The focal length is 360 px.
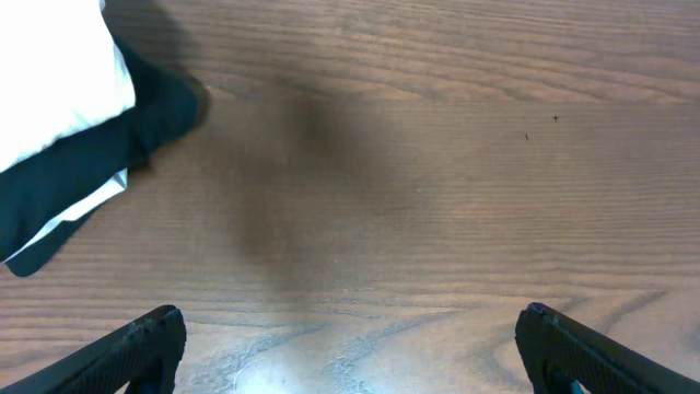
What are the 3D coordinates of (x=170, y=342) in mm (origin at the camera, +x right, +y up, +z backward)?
(-46, -36, -89)

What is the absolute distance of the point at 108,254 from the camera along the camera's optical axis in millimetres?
251

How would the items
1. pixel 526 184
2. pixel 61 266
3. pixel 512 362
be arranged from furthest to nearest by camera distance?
pixel 526 184 → pixel 512 362 → pixel 61 266

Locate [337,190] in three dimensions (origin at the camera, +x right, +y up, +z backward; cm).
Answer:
(-1.3, 0.5, -28.6)

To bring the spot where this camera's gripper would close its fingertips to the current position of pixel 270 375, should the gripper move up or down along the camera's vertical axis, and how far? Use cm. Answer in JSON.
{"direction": "down", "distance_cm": 9.3}

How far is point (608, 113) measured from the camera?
343mm

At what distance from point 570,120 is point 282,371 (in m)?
0.333

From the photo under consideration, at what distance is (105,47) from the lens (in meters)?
0.160

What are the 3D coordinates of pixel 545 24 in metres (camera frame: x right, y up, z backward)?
(0.193, 0.174, -0.355)

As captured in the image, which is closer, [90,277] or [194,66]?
[90,277]

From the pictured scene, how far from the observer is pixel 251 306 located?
258mm

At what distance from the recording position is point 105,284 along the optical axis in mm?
247

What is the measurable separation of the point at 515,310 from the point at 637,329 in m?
0.113

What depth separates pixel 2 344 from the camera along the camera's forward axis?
0.755ft

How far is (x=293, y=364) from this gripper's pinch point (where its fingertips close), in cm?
18.5

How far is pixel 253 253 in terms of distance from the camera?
26.6 centimetres

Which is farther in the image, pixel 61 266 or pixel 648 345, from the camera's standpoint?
pixel 648 345

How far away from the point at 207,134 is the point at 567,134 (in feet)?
1.050

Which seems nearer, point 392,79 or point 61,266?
point 61,266

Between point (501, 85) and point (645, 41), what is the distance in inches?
7.25

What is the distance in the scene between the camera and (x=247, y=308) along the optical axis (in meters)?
0.257

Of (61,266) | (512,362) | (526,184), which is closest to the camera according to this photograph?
(61,266)

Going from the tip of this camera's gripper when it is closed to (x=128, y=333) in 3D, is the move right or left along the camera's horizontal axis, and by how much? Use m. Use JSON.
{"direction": "left", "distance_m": 0.046}

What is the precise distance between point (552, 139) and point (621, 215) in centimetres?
9.2

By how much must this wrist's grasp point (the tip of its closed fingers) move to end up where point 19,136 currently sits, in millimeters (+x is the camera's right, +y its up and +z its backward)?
(-142, 60, -55)

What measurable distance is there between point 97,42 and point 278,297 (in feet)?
0.613

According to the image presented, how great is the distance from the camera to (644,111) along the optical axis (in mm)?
350
